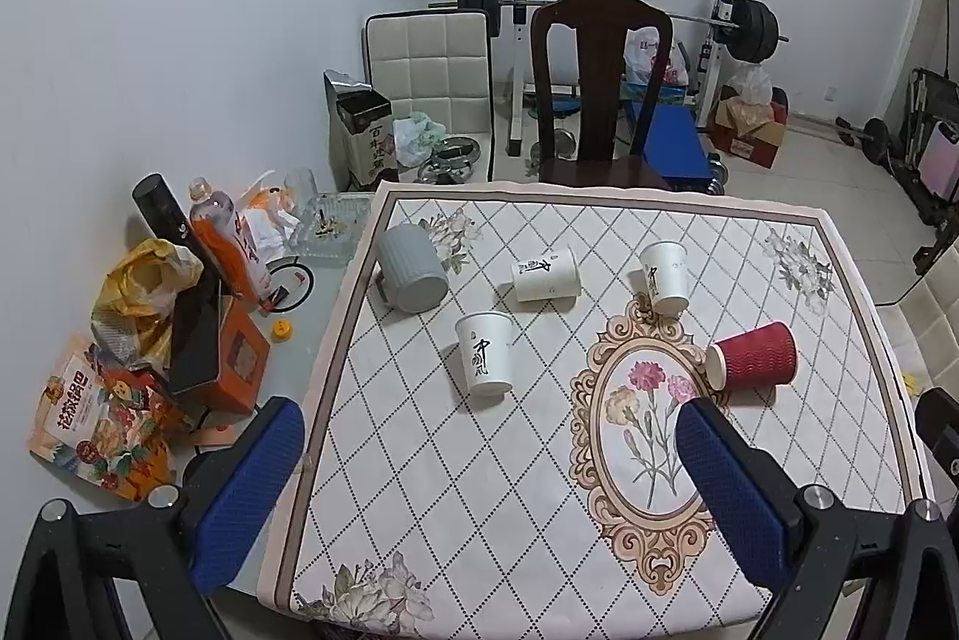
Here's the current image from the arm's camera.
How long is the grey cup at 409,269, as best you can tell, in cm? 13.0
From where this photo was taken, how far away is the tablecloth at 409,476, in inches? 19.1
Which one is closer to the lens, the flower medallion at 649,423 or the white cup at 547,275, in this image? flower medallion
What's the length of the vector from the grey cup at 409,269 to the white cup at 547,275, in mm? 186
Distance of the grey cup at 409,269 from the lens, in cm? 60.4
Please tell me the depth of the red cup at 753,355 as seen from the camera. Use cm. 49.0
